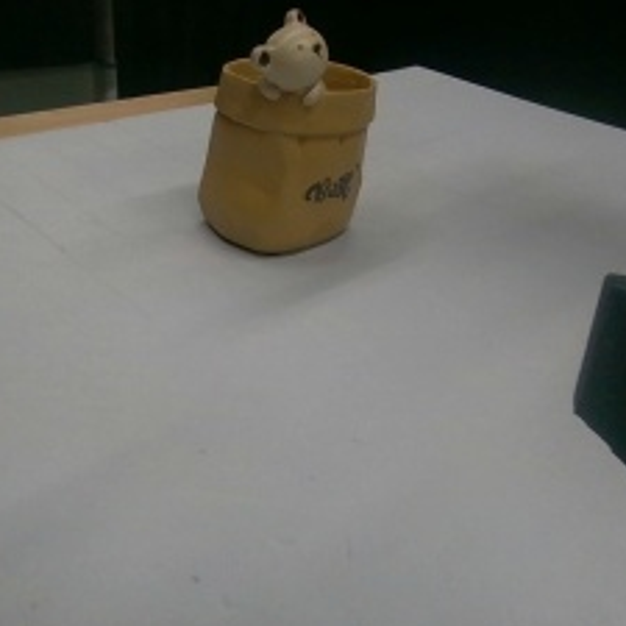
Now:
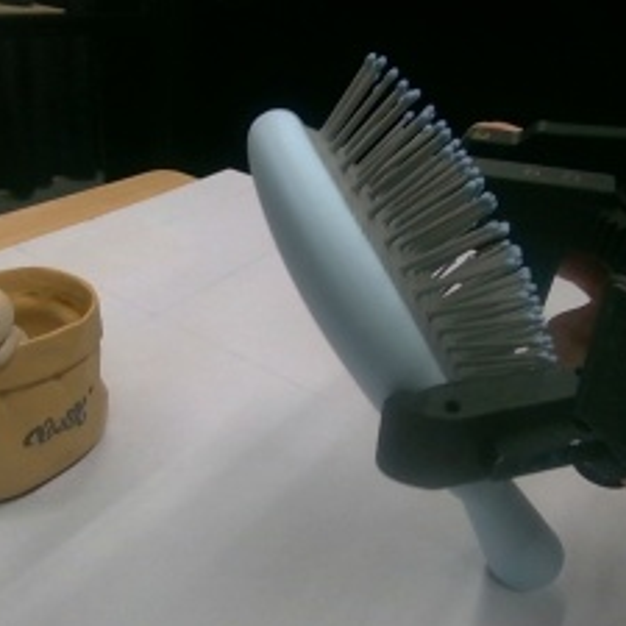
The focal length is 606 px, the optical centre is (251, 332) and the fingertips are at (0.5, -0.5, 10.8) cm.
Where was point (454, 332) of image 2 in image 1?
out of view
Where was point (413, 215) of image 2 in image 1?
out of view
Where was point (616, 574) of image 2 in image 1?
out of view
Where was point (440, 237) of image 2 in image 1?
out of view
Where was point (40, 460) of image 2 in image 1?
[311, 220]
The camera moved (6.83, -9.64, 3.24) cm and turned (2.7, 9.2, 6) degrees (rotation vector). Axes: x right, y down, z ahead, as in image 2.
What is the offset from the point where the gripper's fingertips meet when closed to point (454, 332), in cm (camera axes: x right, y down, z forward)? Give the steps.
Match in image 1: out of view, so can't triangulate
Depth by eye ≈ 12.3 cm
Right of the camera = (x - centre x) · depth / focal length = (454 - 251) · 12.3 / 606 = 4.1 cm
Down from the camera = (y - centre y) · depth / focal length = (332 - 332) · 12.3 / 606 = 0.0 cm
From the fingertips = (right, down, depth) - fingertips = (4.1, 0.0, 12.3) - (0.5, -0.5, 10.8) = (3.6, 0.5, 1.5) cm
Between the fingers? maybe
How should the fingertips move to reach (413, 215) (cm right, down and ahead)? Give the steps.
Match in image 1: out of view, so can't triangulate
Depth by eye ≈ 12.5 cm
Right of the camera = (x - centre x) · depth / focal length = (413 - 251) · 12.5 / 606 = 3.3 cm
Down from the camera = (y - centre y) · depth / focal length = (215 - 332) · 12.5 / 606 = -2.4 cm
From the fingertips = (right, down, depth) - fingertips = (3.3, -2.4, 12.5) - (0.5, -0.5, 10.8) = (2.8, -1.9, 1.7) cm
Between the fingers? no
